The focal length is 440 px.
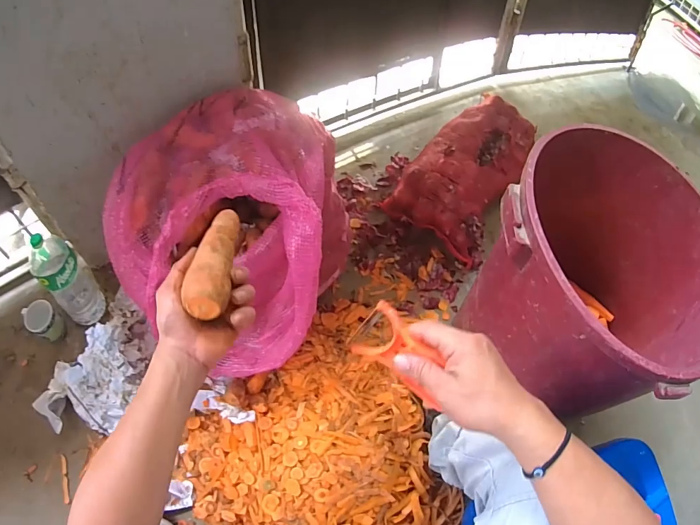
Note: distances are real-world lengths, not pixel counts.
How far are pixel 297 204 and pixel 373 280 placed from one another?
467mm

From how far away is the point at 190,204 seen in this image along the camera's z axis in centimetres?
61.5

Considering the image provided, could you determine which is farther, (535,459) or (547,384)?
(547,384)

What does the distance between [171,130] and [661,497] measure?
105.7 cm

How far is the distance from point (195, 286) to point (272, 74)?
2.469 ft

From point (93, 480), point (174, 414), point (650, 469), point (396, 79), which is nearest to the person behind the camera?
point (93, 480)

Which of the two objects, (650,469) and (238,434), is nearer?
(650,469)

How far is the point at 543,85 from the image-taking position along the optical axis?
1.620m

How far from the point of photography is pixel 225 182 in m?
0.622

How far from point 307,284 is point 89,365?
21.83 inches

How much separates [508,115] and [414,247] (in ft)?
1.828

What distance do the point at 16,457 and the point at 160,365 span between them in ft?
2.494

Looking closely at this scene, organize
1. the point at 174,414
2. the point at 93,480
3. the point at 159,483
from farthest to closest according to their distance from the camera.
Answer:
the point at 174,414 > the point at 159,483 > the point at 93,480

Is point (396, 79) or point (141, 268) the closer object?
point (141, 268)

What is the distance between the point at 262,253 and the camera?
72.9 centimetres

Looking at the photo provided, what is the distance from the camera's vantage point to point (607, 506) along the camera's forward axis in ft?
0.931

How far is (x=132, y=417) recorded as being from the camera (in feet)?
1.170

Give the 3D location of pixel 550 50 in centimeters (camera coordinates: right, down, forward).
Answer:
(87.1, -89.8, 155.5)

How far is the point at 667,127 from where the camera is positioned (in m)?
1.555

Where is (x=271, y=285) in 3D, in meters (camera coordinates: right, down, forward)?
(-0.136, 0.039, 0.742)

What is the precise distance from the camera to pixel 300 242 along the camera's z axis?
0.636 metres

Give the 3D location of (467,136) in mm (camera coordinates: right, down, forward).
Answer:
(347, -365, 1200)

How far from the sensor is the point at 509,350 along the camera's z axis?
64.2 cm
